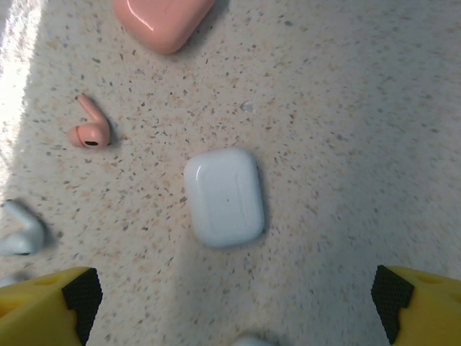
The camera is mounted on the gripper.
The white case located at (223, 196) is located 8 cm from the end effector's fingertips.
